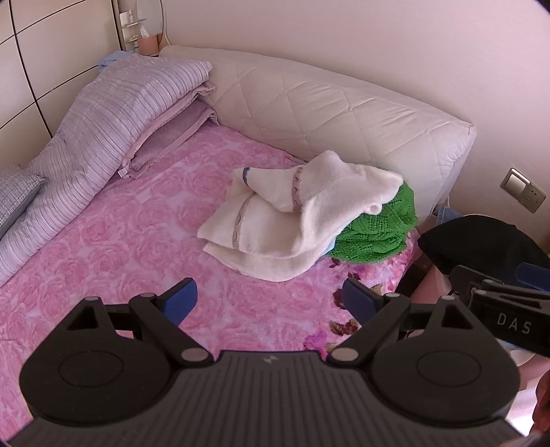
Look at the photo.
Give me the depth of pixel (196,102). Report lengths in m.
In this image, the depth of pixel (196,102) is roughly 0.973 m.
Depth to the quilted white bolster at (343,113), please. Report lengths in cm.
The quilted white bolster at (343,113) lies at roughly 68.0 cm from the camera.
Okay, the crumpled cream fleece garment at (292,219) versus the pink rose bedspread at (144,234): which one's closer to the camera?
Between the crumpled cream fleece garment at (292,219) and the pink rose bedspread at (144,234), the one that comes first in depth is the crumpled cream fleece garment.
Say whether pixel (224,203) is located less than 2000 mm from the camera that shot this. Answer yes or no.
yes
